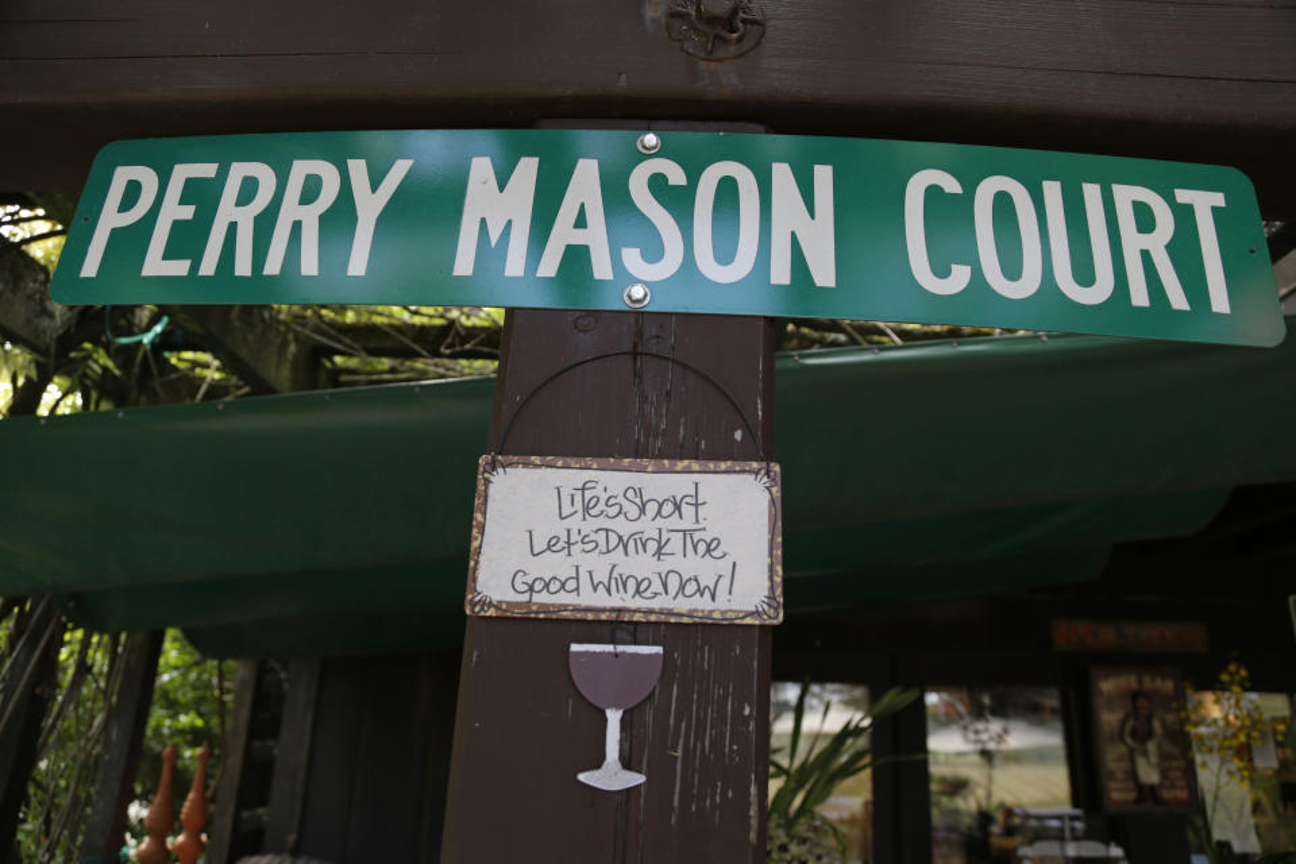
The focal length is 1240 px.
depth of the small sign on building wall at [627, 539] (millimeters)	977
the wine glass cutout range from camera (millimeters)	964
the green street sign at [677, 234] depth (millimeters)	1083
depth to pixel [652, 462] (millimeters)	1006
